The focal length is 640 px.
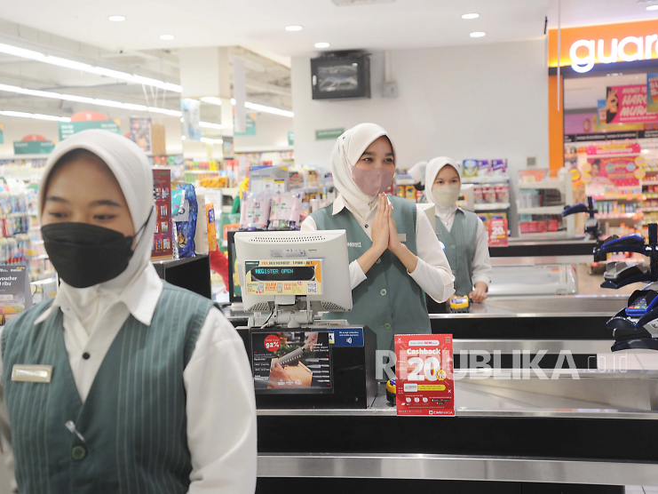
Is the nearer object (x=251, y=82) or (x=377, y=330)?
(x=377, y=330)

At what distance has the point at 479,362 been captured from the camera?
3747 mm

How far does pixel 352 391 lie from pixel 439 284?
0.64 m

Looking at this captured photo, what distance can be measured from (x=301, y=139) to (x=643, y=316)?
7.82 meters

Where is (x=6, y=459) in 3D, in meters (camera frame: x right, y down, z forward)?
(-0.63, 0.41, 1.23)

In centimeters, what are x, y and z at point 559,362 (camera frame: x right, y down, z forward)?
(141, 71, 388)

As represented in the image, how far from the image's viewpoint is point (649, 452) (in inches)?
78.0

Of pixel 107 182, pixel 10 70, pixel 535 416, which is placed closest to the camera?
pixel 107 182

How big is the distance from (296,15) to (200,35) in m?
1.76

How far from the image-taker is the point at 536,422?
2.02 metres

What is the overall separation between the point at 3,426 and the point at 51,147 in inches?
714

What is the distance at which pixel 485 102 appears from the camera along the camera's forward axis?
8.96 metres

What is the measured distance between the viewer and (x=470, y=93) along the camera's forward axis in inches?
355

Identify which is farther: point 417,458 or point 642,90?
point 642,90

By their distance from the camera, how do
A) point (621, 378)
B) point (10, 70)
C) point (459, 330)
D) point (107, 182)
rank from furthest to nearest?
point (10, 70)
point (459, 330)
point (621, 378)
point (107, 182)

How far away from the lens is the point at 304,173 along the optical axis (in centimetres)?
769

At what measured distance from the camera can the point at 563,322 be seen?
4.03m

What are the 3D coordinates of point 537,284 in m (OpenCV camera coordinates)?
(2.02, 0.36, 6.16)

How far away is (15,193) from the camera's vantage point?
998 cm

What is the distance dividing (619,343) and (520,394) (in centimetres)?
57

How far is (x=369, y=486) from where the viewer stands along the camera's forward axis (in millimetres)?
2118

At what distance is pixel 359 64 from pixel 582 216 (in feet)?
13.4

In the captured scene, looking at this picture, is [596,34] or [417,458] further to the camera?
[596,34]
